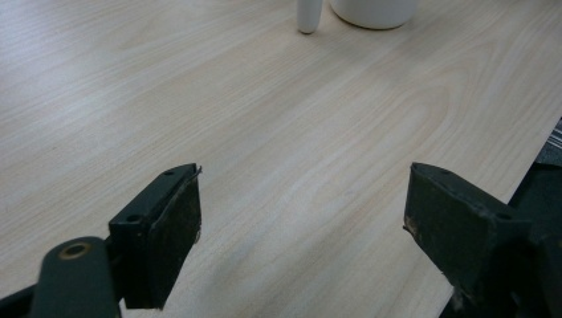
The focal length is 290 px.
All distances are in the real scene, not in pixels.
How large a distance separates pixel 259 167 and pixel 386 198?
0.214ft

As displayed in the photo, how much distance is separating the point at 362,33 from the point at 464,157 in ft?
0.40

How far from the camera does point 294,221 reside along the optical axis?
13.2cm

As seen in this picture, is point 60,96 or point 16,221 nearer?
point 16,221

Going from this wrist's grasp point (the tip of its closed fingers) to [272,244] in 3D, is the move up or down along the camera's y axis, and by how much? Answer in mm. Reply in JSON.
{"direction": "down", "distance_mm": 31}

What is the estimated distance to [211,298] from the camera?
0.362ft

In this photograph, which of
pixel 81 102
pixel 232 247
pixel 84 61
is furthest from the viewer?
pixel 84 61

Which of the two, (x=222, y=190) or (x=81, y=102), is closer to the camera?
(x=222, y=190)

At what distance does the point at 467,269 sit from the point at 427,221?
0.67 inches

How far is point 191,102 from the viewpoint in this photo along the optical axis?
0.571 feet

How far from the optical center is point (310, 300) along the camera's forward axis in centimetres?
11.2

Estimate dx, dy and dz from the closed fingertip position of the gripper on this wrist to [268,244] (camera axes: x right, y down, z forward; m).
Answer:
(-0.016, 0.031, 0.012)

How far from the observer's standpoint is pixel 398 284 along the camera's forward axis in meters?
0.12

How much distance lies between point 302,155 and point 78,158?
0.380 ft

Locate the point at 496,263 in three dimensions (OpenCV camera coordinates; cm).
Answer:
(4.9, 2.4, 6.5)

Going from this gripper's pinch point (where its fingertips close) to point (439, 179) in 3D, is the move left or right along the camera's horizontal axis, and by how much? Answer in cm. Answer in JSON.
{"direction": "right", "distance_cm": 3.5}

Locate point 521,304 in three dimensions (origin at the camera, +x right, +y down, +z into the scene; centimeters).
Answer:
(5.3, 3.2, 6.3)

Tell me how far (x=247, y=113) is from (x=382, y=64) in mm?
106

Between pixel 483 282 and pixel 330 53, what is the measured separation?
17.7 centimetres

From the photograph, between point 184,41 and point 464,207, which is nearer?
point 464,207

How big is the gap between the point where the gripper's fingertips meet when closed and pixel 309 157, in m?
0.04

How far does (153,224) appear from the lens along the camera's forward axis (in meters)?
0.06

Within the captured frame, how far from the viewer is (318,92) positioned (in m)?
0.18

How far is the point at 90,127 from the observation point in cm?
15.9

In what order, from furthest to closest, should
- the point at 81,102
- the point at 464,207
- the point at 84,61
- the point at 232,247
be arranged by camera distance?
the point at 84,61 → the point at 81,102 → the point at 232,247 → the point at 464,207

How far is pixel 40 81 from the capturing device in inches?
7.01

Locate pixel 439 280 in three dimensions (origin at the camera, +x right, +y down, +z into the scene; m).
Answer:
(0.067, 0.051, 0.119)
